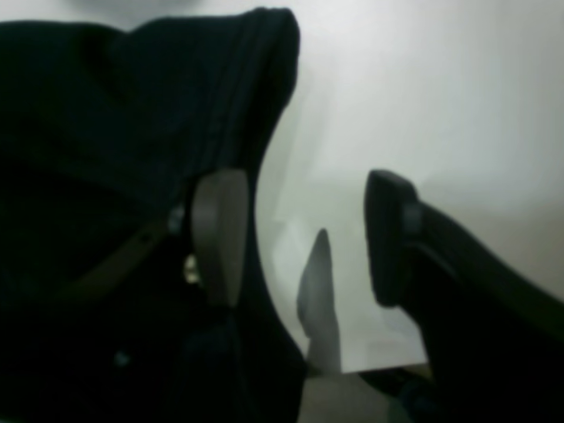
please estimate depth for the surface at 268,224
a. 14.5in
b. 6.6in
b

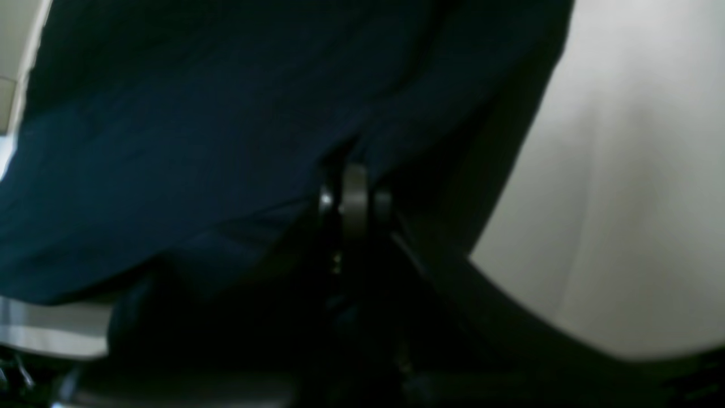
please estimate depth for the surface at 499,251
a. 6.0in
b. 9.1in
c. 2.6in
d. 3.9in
a

